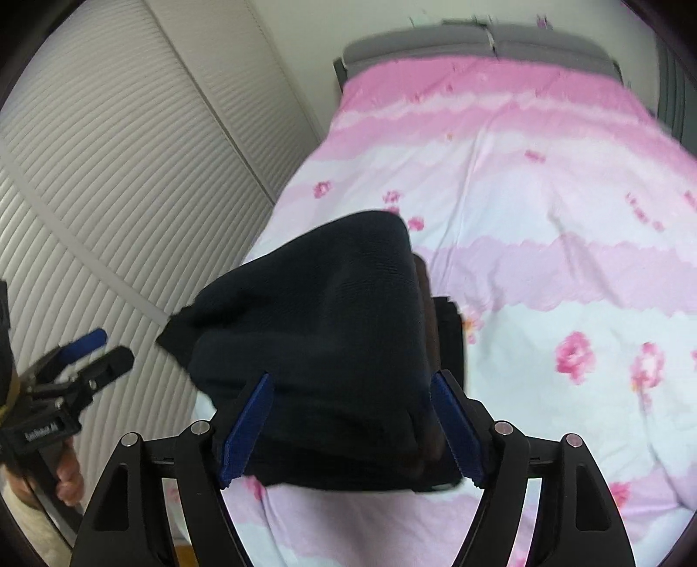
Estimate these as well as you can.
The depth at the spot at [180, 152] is 858 mm.
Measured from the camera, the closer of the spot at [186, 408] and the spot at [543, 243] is the spot at [543, 243].
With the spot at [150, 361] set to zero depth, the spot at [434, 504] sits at -505 mm.
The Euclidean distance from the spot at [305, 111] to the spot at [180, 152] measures 1251 mm.
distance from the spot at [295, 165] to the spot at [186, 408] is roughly 1594 mm
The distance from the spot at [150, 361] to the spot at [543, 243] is 1172 mm.
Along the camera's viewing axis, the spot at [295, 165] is 1666 mm out.
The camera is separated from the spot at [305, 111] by 1709 mm.
